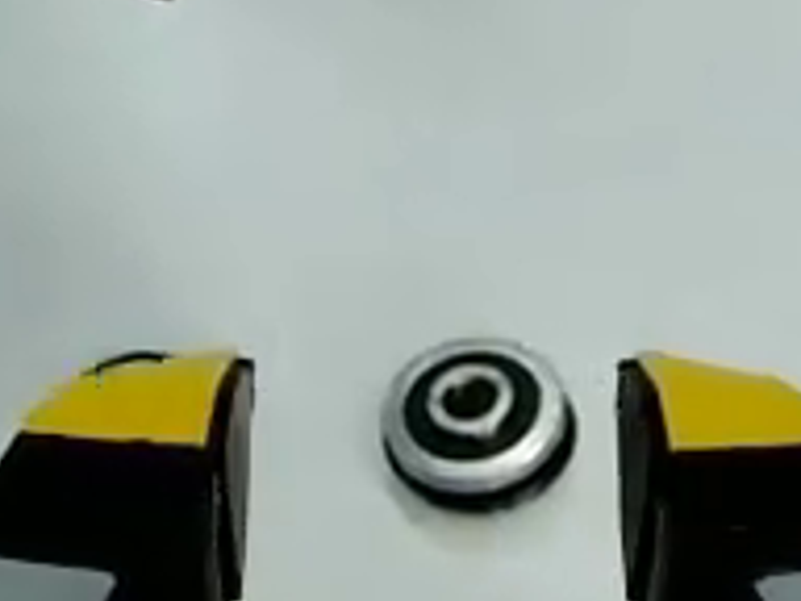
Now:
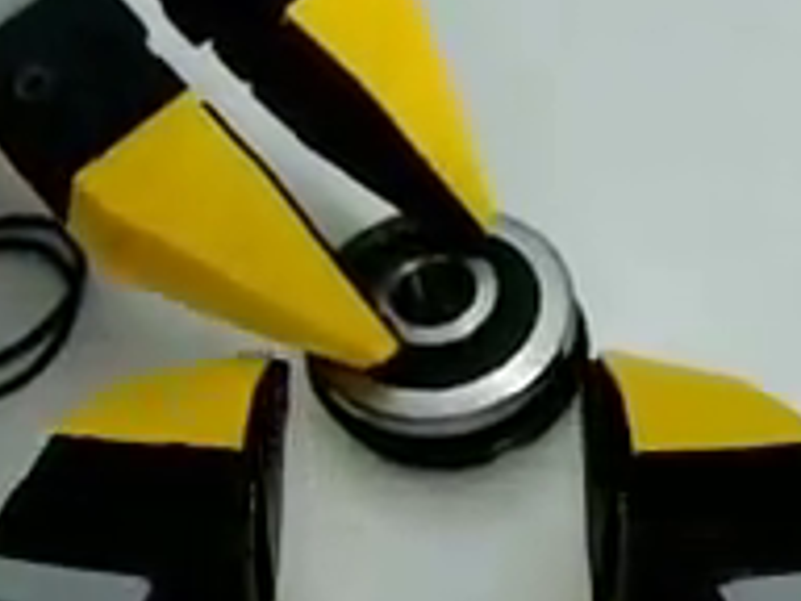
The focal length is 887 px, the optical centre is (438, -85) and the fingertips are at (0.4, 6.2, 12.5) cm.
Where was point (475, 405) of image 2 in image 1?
[503, 468]
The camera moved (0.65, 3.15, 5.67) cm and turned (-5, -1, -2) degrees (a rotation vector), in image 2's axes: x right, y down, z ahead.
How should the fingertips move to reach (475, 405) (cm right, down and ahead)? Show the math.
Same point in image 1: (503, 468)
Lens distortion: too large to triangulate
Estimated depth ≈ 10.7 cm
Right of the camera ≈ 0.5 cm
Down from the camera ≈ 6.6 cm
From the fingertips = (right, down, depth) - fingertips = (0.5, 6.6, 10.7) - (0.4, 6.2, 12.5) = (0.1, 0.4, -1.8) cm
Between the fingers? yes
